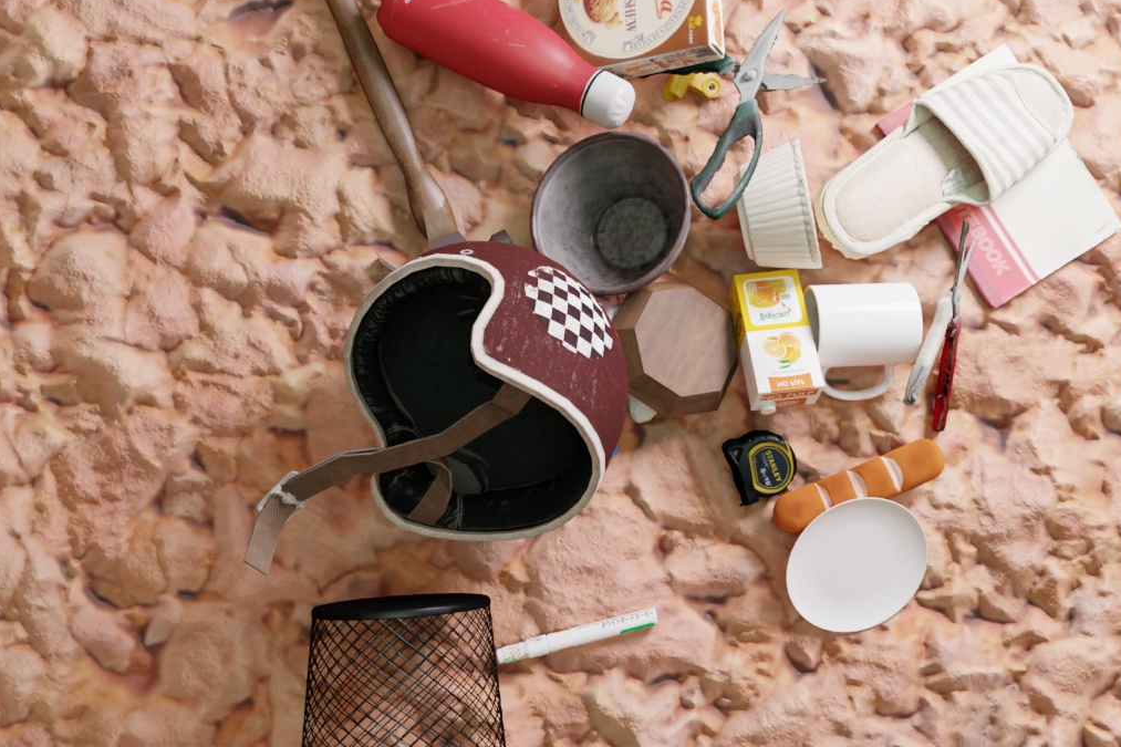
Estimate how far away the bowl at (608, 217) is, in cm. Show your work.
Opposite edges: (610, 131), (610, 296)
True size across the view ≈ 14.5 cm
Apparent size = 296 - 131 = 165 px
Focal length ≈ 1020 px
Distance from the camera = focal length × true size / apparent size = 1020 × 14.5 / 165 = 89.6 cm
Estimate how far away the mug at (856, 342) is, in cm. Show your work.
Opposite edges: (813, 336), (923, 336)
True size across the view ≈ 9.9 cm
Apparent size = 923 - 813 = 110 px
Distance from the camera = focal length × true size / apparent size = 1020 × 9.9 / 110 = 91.8 cm
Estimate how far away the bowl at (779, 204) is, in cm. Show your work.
Opposite edges: (783, 143), (807, 269)
True size across the view ≈ 11.3 cm
Apparent size = √((807 - 783)² + (269 - 143)²) = 128 px
Distance from the camera = focal length × true size / apparent size = 1020 × 11.3 / 128 = 90.0 cm
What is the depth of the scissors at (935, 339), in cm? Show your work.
Opposite edges: (969, 220), (931, 428)
True size across the view ≈ 18.9 cm
Apparent size = √((969 - 931)² + (428 - 220)²) = 211 px
Distance from the camera = focal length × true size / apparent size = 1020 × 18.9 / 211 = 91.4 cm
